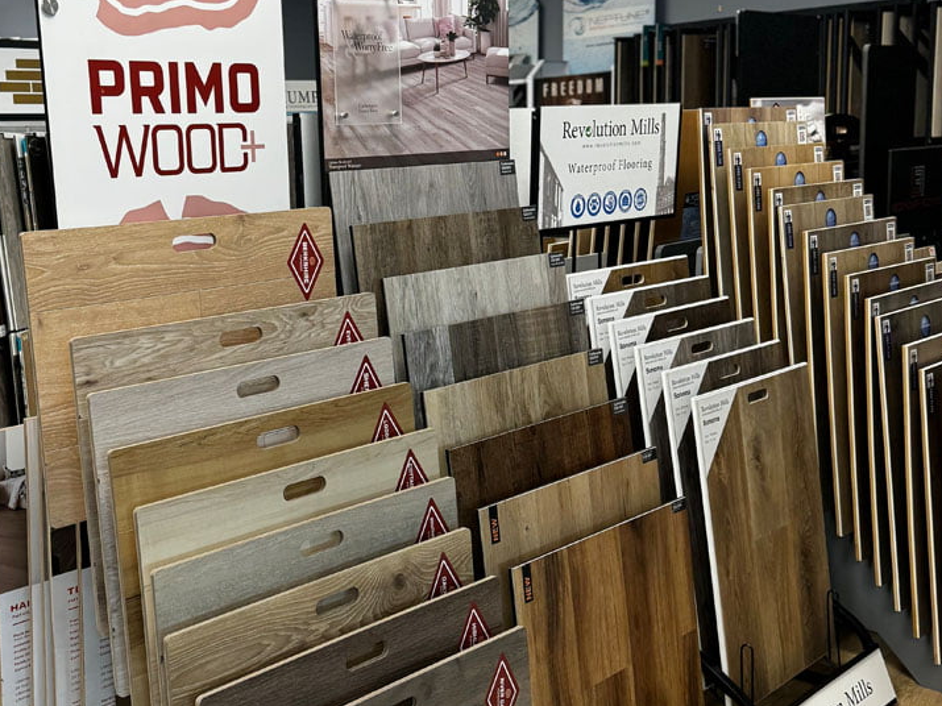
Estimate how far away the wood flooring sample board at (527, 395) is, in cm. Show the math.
Opposite edges: (426, 423), (606, 378)
Real span ≈ 33.9 cm
Apparent span = √((606 - 426)² + (423 - 378)²) = 186 px
Focal length ≈ 1150 px
Distance from the camera = focal length · real span / apparent span = 1150 · 33.9 / 186 = 209.6 cm
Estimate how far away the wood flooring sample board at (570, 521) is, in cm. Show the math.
Opposite edges: (481, 548), (660, 479)
Real span ≈ 33.1 cm
Apparent span = √((660 - 481)² + (548 - 479)²) = 192 px
Distance from the camera = focal length · real span / apparent span = 1150 · 33.1 / 192 = 198.3 cm
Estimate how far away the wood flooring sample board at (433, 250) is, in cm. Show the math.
Opposite edges: (353, 261), (539, 238)
Real span ≈ 37.7 cm
Apparent span = √((539 - 353)² + (261 - 238)²) = 187 px
Distance from the camera = focal length · real span / apparent span = 1150 · 37.7 / 187 = 231.8 cm
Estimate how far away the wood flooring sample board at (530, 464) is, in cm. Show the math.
Opposite edges: (456, 491), (632, 431)
Real span ≈ 33.2 cm
Apparent span = √((632 - 456)² + (491 - 431)²) = 186 px
Distance from the camera = focal length · real span / apparent span = 1150 · 33.2 / 186 = 205.3 cm
